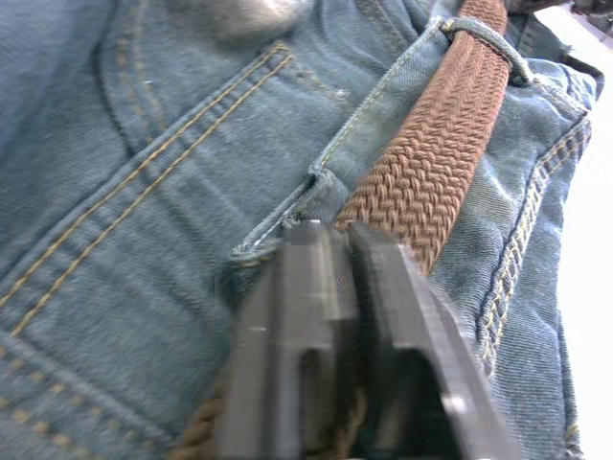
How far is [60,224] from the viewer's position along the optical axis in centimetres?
8.1

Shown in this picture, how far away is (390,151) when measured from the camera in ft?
0.369

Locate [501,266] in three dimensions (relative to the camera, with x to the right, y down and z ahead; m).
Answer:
(0.058, 0.011, 0.111)

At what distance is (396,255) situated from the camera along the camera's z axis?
2.77 inches

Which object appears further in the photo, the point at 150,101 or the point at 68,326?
the point at 150,101

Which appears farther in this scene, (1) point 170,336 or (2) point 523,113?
(2) point 523,113

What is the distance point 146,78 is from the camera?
0.109 metres

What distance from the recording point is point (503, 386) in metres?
0.095

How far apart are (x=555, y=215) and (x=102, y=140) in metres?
0.152

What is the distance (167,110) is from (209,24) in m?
0.042

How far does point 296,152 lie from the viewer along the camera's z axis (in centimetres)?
11.9

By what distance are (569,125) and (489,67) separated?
1.77 inches

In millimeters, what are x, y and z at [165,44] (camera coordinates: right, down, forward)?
(-44, -58, 117)

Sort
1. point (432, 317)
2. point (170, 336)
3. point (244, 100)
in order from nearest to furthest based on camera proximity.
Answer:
1. point (432, 317)
2. point (170, 336)
3. point (244, 100)

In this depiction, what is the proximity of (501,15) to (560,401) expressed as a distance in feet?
0.605

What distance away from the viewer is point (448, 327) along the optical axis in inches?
2.37

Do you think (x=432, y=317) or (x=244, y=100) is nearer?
(x=432, y=317)

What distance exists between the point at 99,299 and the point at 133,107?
54 millimetres

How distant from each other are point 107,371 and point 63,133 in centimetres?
5.9

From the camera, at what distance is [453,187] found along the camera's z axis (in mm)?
107

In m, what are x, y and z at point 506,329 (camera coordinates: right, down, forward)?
(0.056, 0.028, 0.105)

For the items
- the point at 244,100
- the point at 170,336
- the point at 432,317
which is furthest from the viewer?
the point at 244,100

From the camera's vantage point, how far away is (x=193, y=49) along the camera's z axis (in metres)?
0.122
